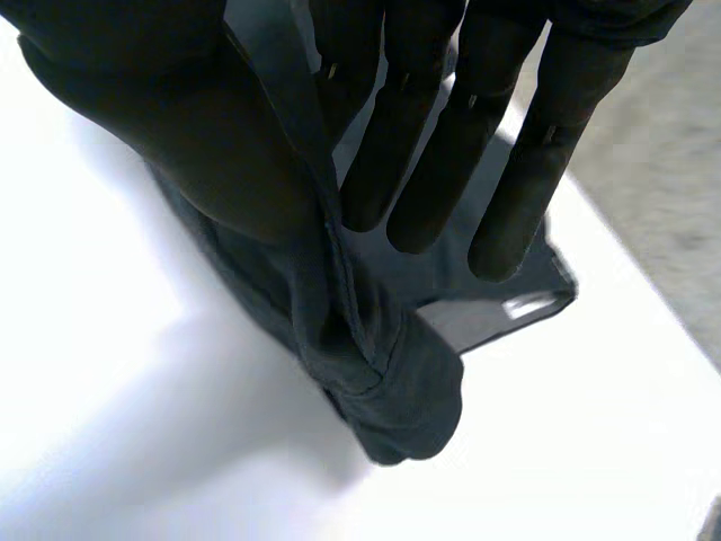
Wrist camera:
depth at pixel (357, 216) (centimetres)	13.8
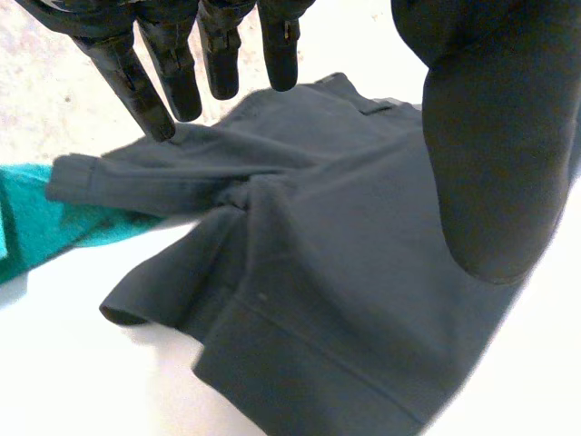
depth at pixel (14, 192) (centimetres)	29.1
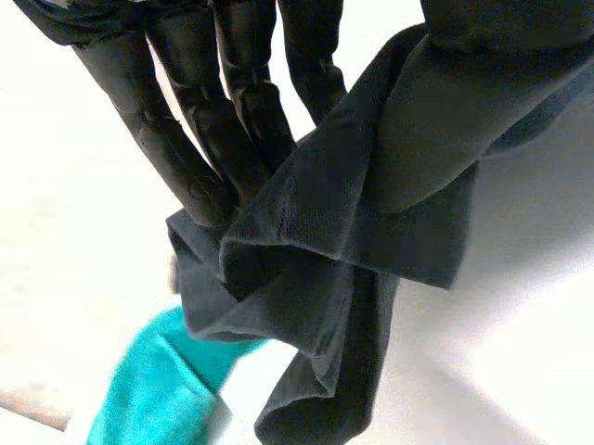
depth at pixel (217, 374) (centimetres)	38.0
